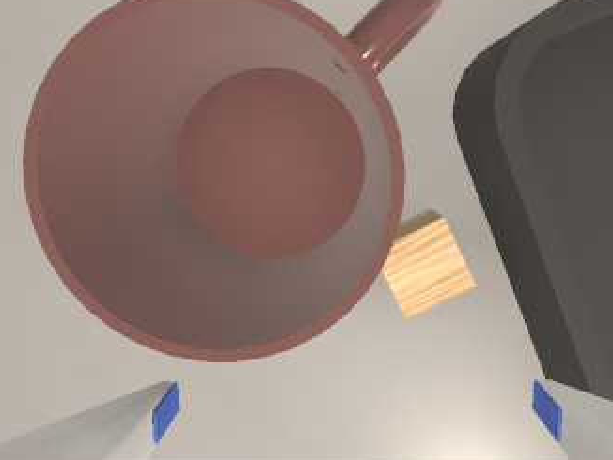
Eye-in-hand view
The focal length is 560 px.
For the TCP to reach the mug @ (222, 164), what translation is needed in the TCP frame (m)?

left by 0.053; up by 0.060; forward by 0.089

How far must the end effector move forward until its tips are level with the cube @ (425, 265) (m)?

0.065

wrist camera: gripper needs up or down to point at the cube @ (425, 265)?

up

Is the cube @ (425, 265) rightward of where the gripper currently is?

Yep

